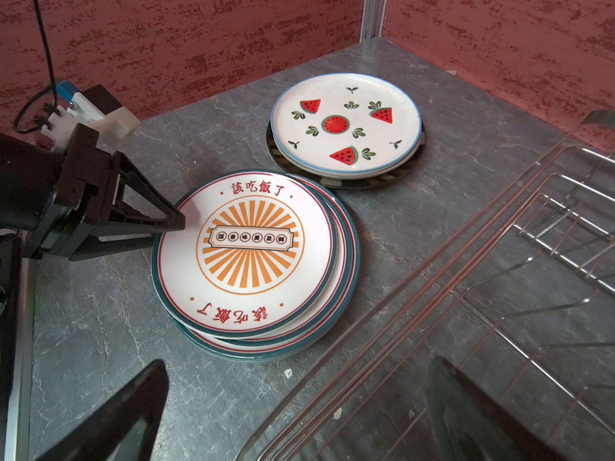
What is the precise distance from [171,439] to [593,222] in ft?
1.570

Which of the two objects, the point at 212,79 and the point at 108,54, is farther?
the point at 212,79

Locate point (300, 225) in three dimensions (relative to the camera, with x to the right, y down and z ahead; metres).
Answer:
(-0.009, -0.005, 0.280)

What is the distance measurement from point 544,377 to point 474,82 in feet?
1.577

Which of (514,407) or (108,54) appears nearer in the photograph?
(514,407)

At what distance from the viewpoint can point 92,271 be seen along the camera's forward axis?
0.293 meters

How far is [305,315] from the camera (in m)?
0.231

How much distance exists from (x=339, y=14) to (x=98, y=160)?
614 millimetres

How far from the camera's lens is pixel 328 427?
0.709 ft

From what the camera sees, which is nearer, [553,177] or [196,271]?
[196,271]

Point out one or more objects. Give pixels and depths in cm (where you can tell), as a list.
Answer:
- watermelon plate [345,122]: 38.3 cm
- wire dish rack [532,281]

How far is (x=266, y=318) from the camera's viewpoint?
0.750ft

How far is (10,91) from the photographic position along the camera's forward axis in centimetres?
37.4

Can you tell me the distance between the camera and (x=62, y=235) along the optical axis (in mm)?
178

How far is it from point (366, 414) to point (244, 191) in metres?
0.234

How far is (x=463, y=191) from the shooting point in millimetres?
350

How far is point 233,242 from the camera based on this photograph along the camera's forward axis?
273mm

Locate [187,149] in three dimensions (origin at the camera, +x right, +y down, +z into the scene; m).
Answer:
(-0.192, -0.121, 0.408)
